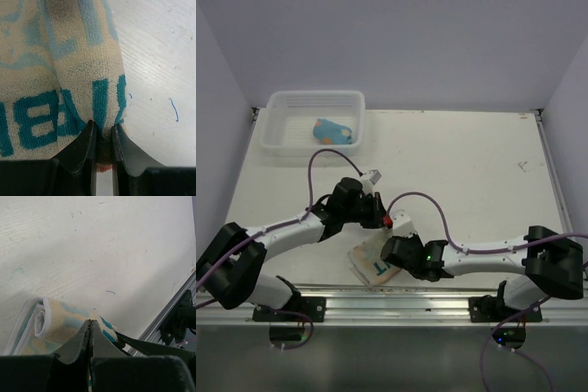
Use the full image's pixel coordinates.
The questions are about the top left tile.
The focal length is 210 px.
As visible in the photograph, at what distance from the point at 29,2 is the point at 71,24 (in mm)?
51

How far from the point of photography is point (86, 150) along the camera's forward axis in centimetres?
9.1

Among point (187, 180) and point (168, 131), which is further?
point (168, 131)

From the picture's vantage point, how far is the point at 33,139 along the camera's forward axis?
17.2 centimetres

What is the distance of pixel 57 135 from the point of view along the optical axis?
166 mm

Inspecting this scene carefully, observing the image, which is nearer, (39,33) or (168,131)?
(39,33)

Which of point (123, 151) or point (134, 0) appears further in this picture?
point (134, 0)

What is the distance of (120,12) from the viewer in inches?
6.90

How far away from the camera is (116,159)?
0.083 m

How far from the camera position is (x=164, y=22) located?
0.592ft

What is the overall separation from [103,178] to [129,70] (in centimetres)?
10.2

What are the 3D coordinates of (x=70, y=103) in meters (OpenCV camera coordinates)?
(-0.020, 0.004, 0.151)

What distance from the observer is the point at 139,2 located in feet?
0.578

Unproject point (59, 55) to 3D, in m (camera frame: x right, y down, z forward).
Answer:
(-0.027, -0.030, 0.148)

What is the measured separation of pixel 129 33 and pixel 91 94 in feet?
0.239

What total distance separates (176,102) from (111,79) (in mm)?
83

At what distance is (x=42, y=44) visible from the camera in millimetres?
168
